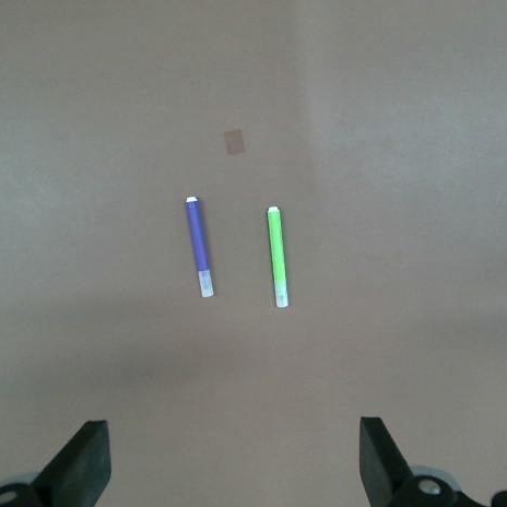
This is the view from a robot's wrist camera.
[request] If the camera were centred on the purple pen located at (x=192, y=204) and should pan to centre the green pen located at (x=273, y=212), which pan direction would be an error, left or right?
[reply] Left
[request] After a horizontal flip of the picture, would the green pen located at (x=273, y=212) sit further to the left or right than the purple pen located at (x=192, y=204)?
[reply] Left
